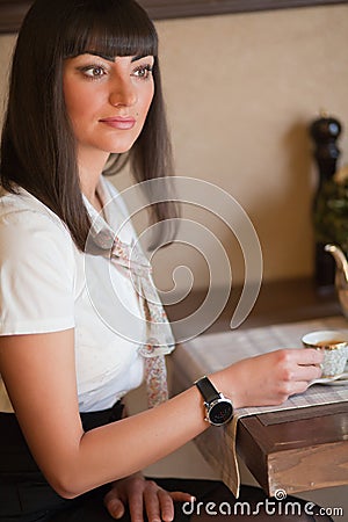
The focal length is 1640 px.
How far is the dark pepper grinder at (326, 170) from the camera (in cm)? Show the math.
Edges: (326, 115), (325, 287)
Actual size ≈ 33.4 cm
Size in pixels = √((326 - 325)² + (287 - 115)²) = 172 px
Depth = focal length × actual size / size in pixels = 1640 × 33.4 / 172 = 318.5 cm
